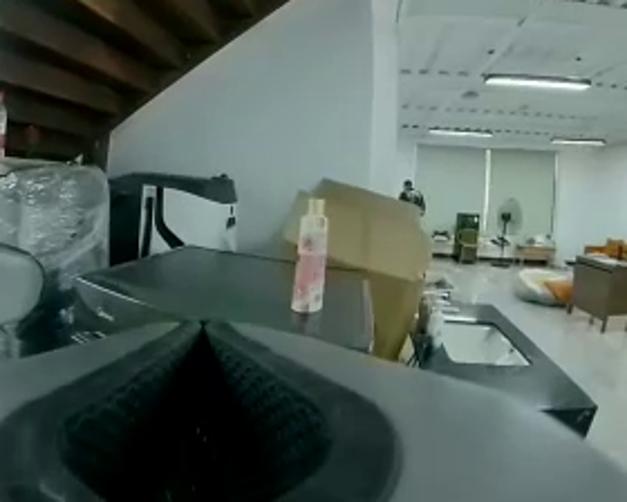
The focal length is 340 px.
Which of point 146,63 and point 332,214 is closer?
point 332,214

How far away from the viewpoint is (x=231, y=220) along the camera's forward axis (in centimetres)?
171.8

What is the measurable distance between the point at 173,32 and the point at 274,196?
44.80 inches

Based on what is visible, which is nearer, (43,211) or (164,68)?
(43,211)

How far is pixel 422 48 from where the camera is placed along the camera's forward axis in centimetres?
320.6

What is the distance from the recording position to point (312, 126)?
188.2 cm

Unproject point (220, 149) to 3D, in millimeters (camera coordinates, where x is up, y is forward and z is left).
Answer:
(602, 1917, 542)

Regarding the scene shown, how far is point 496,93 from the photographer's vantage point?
13.121 ft

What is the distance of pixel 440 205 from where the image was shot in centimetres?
571.4

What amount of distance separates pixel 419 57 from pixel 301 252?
3655 mm

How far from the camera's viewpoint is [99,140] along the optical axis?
76.24 inches

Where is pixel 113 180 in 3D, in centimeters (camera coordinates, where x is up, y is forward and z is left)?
(31.8, 145.5, 98.2)

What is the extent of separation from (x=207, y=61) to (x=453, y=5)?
6.389 feet

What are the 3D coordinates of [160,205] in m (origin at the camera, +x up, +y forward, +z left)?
(0.193, 1.458, 0.703)

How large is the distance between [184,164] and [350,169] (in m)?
1.005

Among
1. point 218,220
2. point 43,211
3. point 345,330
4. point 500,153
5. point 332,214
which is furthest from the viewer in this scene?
point 500,153

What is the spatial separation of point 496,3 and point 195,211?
270.6cm

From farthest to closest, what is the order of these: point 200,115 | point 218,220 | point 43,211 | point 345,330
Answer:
1. point 200,115
2. point 218,220
3. point 43,211
4. point 345,330

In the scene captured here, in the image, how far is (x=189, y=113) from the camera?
1.871 meters

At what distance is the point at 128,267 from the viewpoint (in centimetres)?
76.5

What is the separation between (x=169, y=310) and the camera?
1.892 feet

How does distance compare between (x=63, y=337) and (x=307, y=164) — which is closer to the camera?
(x=63, y=337)

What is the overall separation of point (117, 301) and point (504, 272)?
255.80 inches
